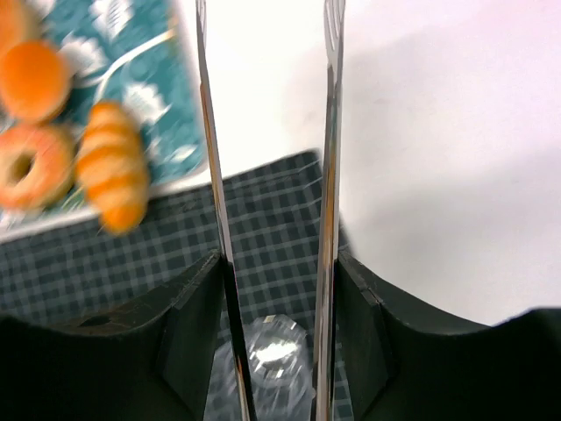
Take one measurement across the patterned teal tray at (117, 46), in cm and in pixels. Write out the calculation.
Real size ≈ 12.3 cm
Opposite edges: (70, 98), (183, 69)
Size in the image = √((183 - 70)² + (98 - 69)²) = 117 px
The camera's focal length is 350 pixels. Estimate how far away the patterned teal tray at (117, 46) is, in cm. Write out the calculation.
Distance = focal length · real size / size in the image = 350 · 12.3 / 117 = 36.8 cm
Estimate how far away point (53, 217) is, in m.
0.357
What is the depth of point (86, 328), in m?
0.060
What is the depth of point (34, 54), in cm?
32.0
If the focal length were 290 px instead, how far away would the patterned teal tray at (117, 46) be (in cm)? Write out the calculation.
Distance = focal length · real size / size in the image = 290 · 12.3 / 117 = 30.5 cm
